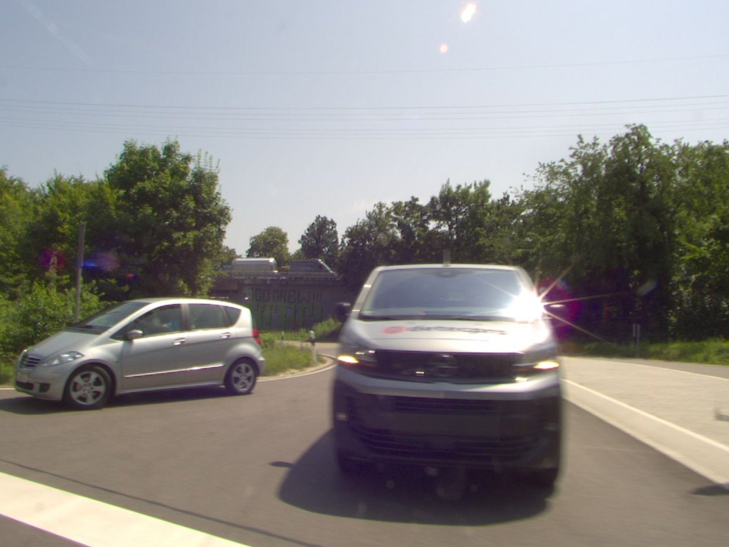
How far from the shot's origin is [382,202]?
55147 millimetres

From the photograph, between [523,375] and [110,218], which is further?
[110,218]

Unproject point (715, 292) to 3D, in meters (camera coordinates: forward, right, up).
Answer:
(30.83, 18.17, -0.97)

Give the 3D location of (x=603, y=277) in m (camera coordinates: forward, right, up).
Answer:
(34.07, 13.79, -0.26)

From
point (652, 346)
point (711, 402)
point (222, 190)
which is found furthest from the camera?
point (652, 346)

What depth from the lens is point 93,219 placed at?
21.9 m

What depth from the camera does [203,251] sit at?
22.4 m

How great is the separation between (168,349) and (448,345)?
5556 millimetres

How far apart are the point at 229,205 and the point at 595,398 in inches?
696

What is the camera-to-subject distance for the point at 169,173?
22574 millimetres

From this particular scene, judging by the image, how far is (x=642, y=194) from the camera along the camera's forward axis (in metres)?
31.6

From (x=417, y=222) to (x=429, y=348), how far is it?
2011 inches

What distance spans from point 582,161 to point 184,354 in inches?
1130

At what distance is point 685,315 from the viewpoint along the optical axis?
29647mm

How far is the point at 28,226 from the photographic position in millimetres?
25015

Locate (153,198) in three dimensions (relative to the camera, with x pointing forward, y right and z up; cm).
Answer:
(2172, -814, 277)

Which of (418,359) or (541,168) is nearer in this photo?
(418,359)

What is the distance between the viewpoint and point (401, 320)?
16.3ft

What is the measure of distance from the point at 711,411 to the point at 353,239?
4820 centimetres

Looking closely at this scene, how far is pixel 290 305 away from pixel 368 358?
58586mm

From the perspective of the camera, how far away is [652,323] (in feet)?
104

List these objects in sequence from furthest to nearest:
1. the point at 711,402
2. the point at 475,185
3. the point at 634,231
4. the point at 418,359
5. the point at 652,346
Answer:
the point at 475,185 → the point at 652,346 → the point at 634,231 → the point at 711,402 → the point at 418,359
